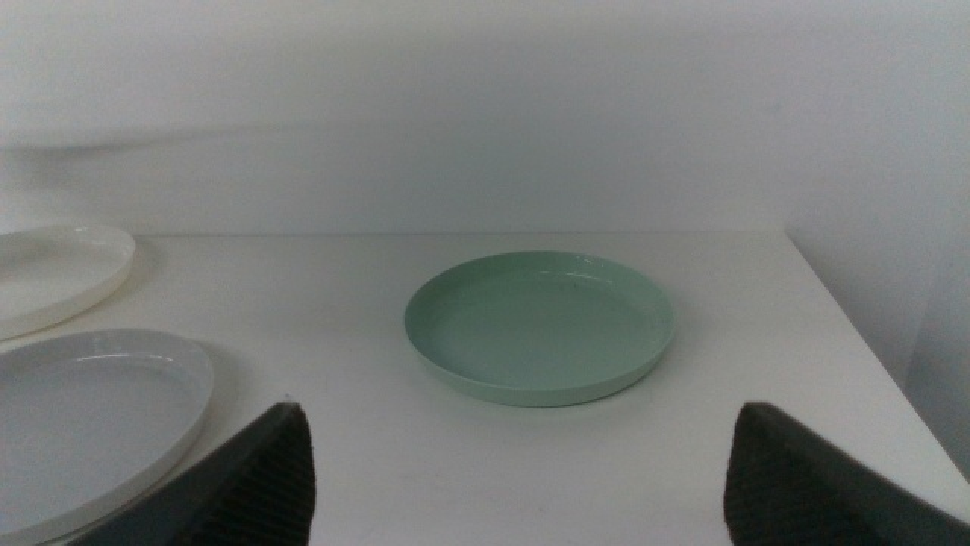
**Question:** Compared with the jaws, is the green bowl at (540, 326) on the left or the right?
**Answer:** right

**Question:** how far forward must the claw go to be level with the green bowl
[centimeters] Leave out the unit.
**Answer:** 35.0

